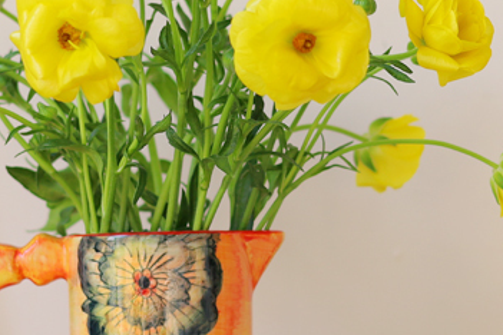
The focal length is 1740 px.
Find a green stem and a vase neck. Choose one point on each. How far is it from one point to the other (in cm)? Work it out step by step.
Green stem: pixel (410, 142), depth ≈ 82.8 cm
Vase neck: pixel (164, 308), depth ≈ 79.4 cm
Gap in the image plane ≈ 14.0 cm
Depth gap = 82.8 - 79.4 = 3.4 cm
Total distance = √(gap in the image plane² + depth gap²) = √(14.0² + 3.4²) = 14.4 cm
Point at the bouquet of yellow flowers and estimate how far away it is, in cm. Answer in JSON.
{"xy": [194, 45], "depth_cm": 80.8}
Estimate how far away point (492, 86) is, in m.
0.96
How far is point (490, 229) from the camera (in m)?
0.96
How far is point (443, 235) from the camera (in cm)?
95.9
